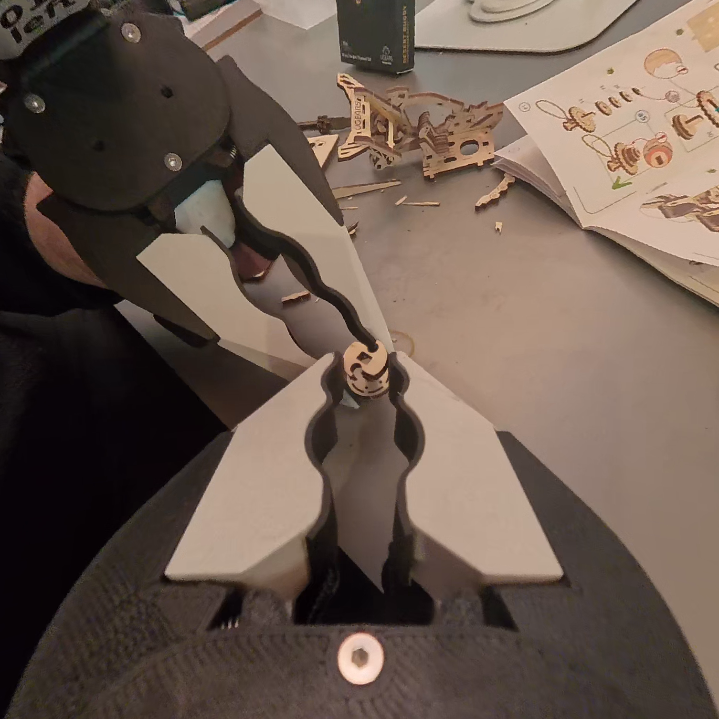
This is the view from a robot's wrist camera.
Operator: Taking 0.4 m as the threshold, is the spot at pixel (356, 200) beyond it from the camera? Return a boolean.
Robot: false
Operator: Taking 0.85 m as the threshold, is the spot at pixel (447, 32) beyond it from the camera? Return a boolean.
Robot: false
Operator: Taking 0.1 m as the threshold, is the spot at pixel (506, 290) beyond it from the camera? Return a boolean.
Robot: true
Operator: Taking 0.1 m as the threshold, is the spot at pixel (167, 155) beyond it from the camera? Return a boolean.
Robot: true
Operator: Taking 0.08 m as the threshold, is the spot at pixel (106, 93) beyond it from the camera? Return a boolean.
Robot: true
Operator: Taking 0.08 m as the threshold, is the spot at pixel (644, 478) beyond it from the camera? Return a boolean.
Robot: true
